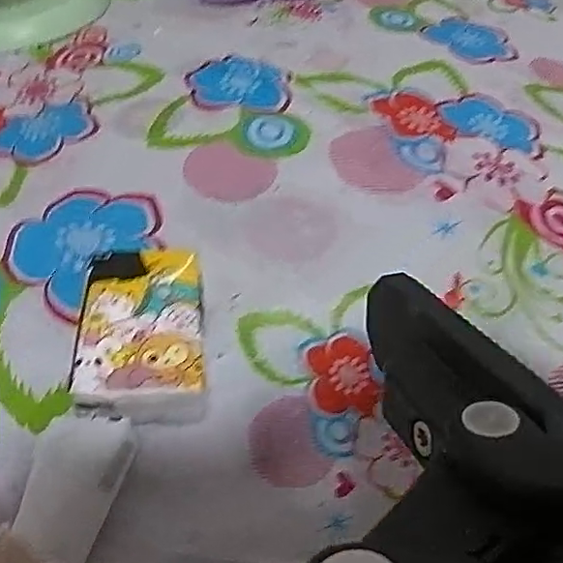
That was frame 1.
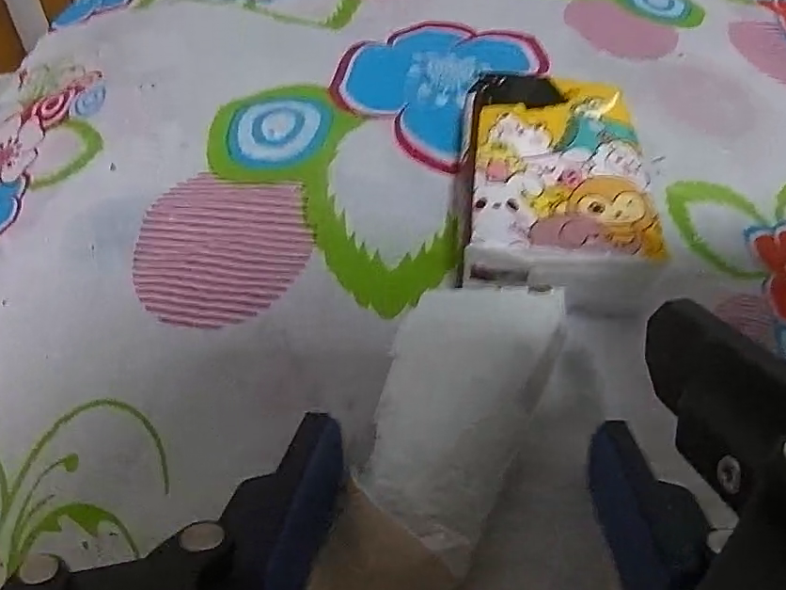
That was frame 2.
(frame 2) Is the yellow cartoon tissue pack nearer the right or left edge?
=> right
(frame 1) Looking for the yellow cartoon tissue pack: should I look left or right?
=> left
